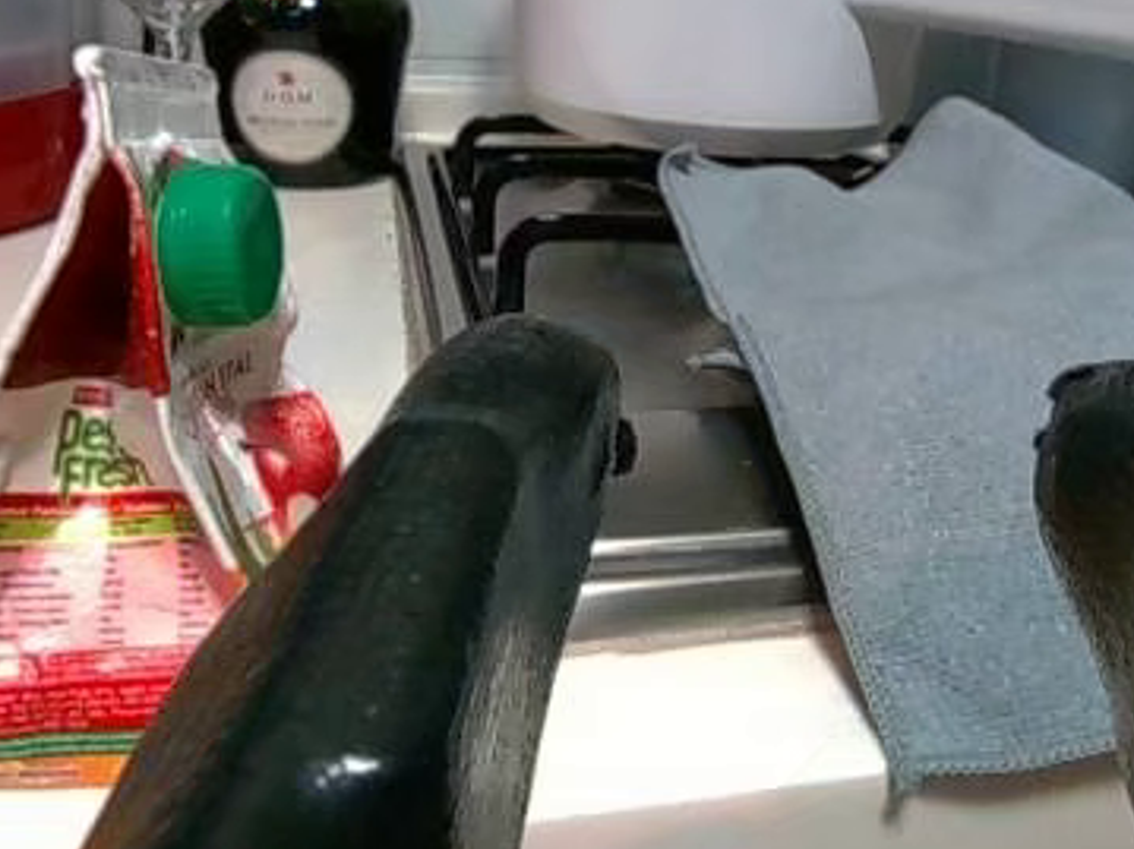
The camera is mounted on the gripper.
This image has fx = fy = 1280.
What's the distance to the bottle cap at (216, 222) from the camera position in inches?
The depth is 8.1 in.
How much jaw opening does the bottle cap at (216, 222) require in inches?
Something like 0.9 in.
